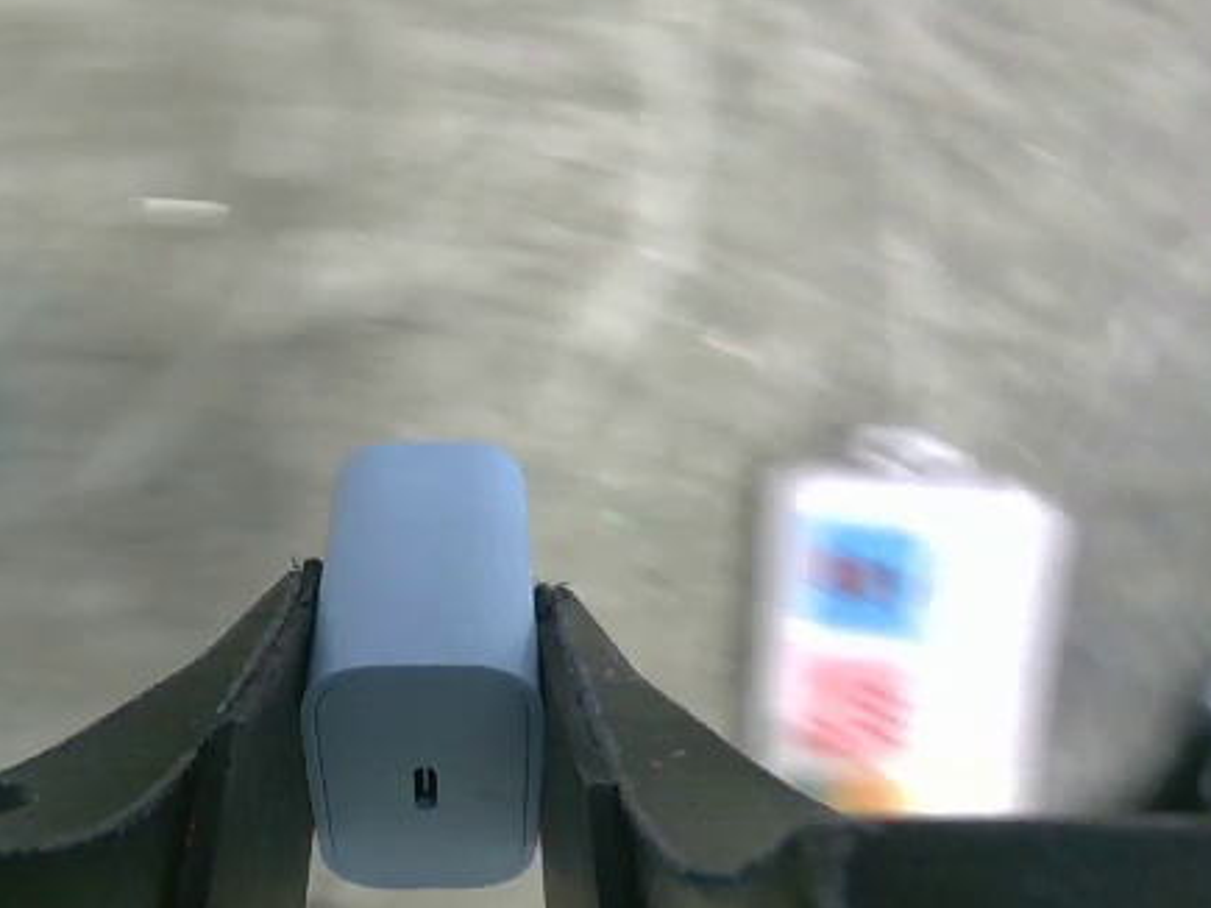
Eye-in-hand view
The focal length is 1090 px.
1. Looking at this photo, what's the depth of the white block-shaped charger plug at pixel (418, 717)?
Options: 56 millimetres | 121 millimetres
121 millimetres
2. I need the width of the white block-shaped charger plug at pixel (418, 717).
Options: 153 millimetres | 83 millimetres | 24 millimetres | 45 millimetres
24 millimetres
3. how long the white block-shaped charger plug at pixel (418, 717) in real life
Options: 59 millimetres | 106 millimetres | 32 millimetres
59 millimetres
